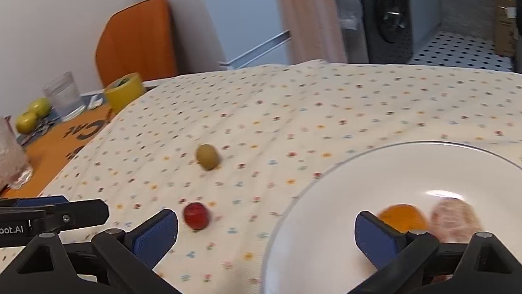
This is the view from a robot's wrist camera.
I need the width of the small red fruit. 0.026 metres
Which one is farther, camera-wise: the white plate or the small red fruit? The small red fruit
